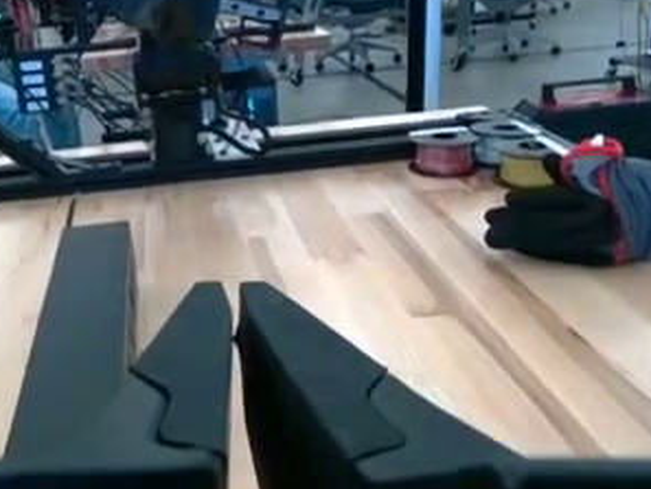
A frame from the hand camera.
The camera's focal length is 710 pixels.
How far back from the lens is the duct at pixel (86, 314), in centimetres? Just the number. 39.6
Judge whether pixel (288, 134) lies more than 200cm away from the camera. no
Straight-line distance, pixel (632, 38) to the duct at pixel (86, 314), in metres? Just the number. 5.191
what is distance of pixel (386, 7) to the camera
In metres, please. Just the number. 4.976
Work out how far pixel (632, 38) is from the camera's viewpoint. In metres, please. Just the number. 4.963
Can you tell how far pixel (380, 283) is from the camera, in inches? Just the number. 20.8
